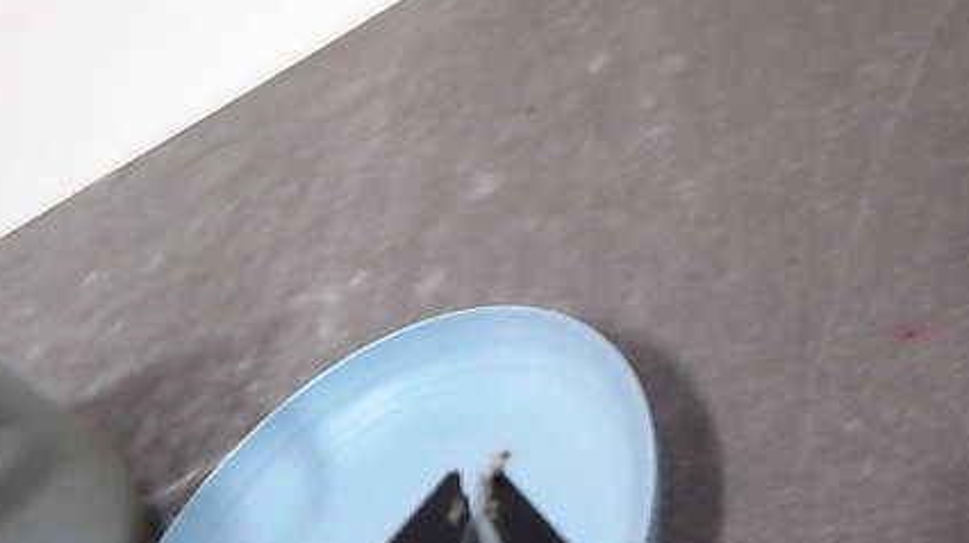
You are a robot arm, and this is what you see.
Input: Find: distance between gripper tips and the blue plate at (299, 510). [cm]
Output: The blue plate at (299, 510) is 25.3 centimetres away.
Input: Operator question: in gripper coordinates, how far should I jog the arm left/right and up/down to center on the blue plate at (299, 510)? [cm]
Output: Shift 6.4 centimetres left and 13.4 centimetres down.
